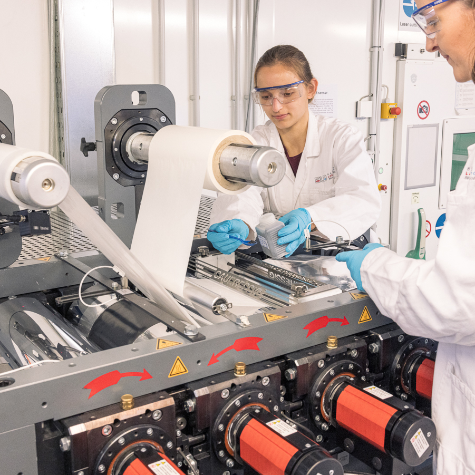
viewer distance to the metal roller located at (230, 161): 1.4m.
nearest pick (the safety glasses located at (432, 17), the blue nitrile glove located at (294, 229)): The safety glasses.
camera depth of point (107, 126): 1.7m.
depth to point (27, 278): 1.7m.
dist the safety glasses located at (432, 17) to the blue nitrile glove located at (294, 229): 0.6m.
